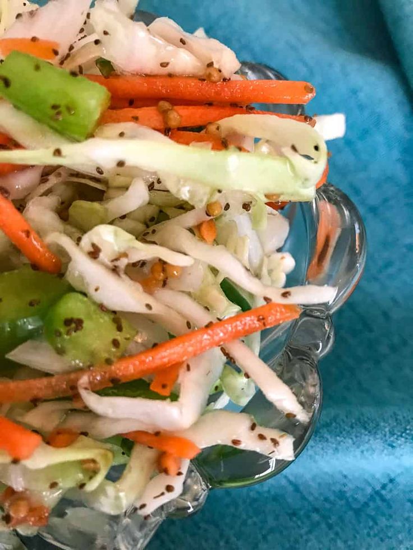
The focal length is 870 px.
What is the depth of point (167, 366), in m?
0.139
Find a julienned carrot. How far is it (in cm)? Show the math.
Position in the image: (206, 89)
Edge pixels: (88, 78), (313, 93)
Size in pixels = √((313 - 88)² + (93 - 78)²) = 225 px
Actual size ≈ 4.0 cm
Distance from the camera = focal length · actual size / size in pixels = 870 · 4.0 / 225 = 15.5 cm
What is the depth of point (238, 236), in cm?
16.0
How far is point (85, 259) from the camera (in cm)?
13.9
